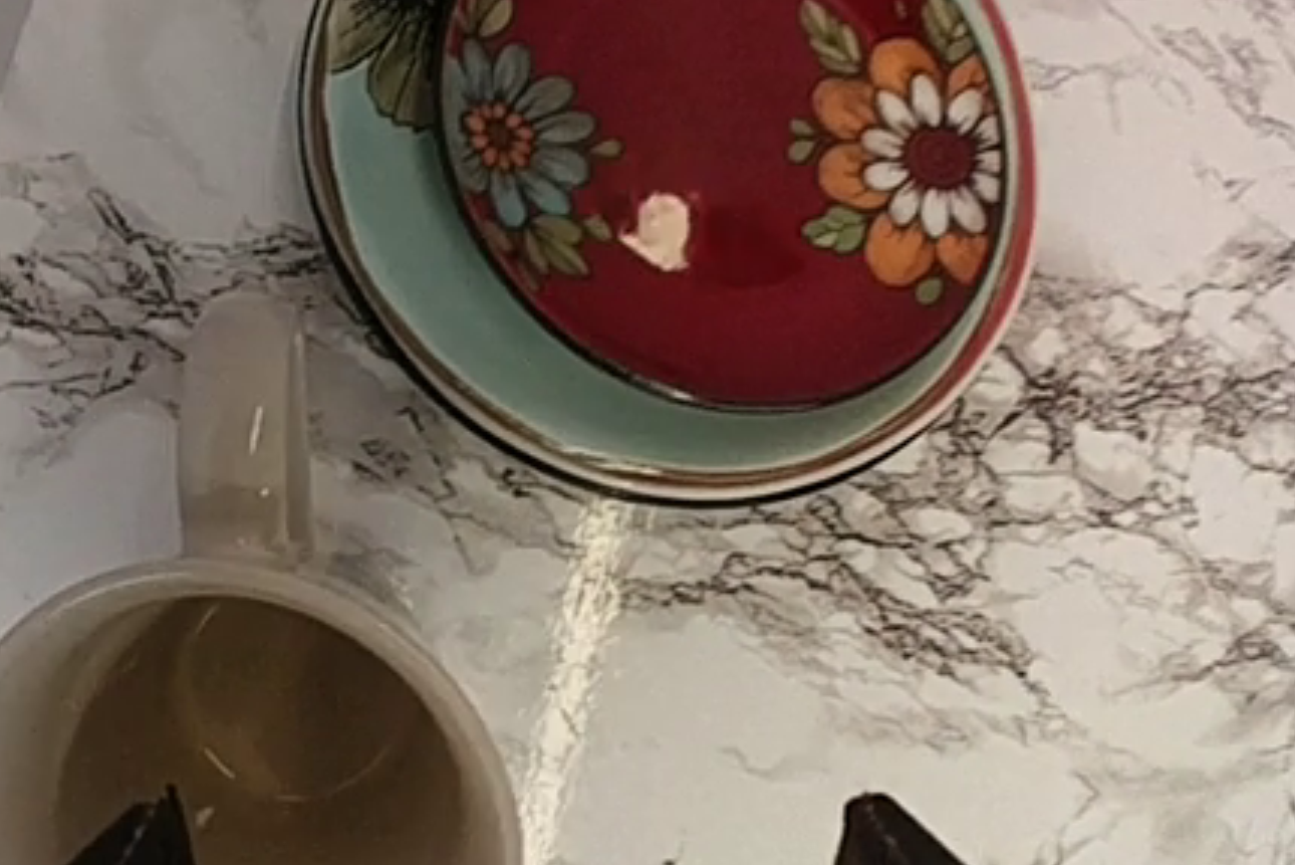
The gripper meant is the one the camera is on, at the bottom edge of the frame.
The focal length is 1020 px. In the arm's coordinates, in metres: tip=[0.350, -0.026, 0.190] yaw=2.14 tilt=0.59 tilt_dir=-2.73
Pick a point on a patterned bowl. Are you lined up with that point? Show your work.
Patterned bowl: at (727, 128)
Going straight down, the gripper lands at: (442, 619)
Gap right in the picture ≈ 0.074 m
Gap up in the picture ≈ 0.129 m
Picture right, in the arm's axes = (cos(yaw), sin(yaw)) = (cos(2.14), sin(2.14)) = (-0.539, 0.842)
Picture up, in the arm's axes = (-sin(yaw), cos(yaw)) = (-0.842, -0.539)
Move = gap right * picture right + gap up * picture up = 0.074 * (-0.539, 0.842) + 0.129 * (-0.842, -0.539) = (-0.149, -0.007) m
Target = tip + move = (0.350, -0.026) + (-0.149, -0.007) = (0.201, -0.033) m
Distance to move = sqrt((-0.149)^2 + (-0.007)^2) = 0.149 m
Lined up (within 0.02 m)? 0.149 >= 0.02, so no
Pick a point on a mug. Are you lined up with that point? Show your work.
Mug: at (230, 673)
Going straight down, the gripper lands at: (442, 619)
Gap right in the picture ≈ -0.058 m
Gap up in the picture ≈ -0.013 m
Picture right, in the arm's axes = (cos(yaw), sin(yaw)) = (cos(2.14), sin(2.14)) = (-0.539, 0.842)
Picture up, in the arm's axes = (-sin(yaw), cos(yaw)) = (-0.842, -0.539)
Move = gap right * picture right + gap up * picture up = -0.058 * (-0.539, 0.842) + (-0.013) * (-0.842, -0.539) = (0.042, -0.042) m
Target = tip + move = (0.350, -0.026) + (0.042, -0.042) = (0.392, -0.068) m
Distance to move = sqrt(0.042^2 + (-0.042)^2) = 0.059 m
Lined up (within 0.02 m)? 0.059 >= 0.02, so no
